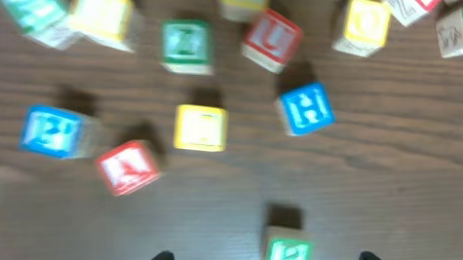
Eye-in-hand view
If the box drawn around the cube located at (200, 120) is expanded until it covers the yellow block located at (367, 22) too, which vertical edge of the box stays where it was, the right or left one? left
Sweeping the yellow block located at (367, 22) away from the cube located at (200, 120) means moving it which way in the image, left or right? right
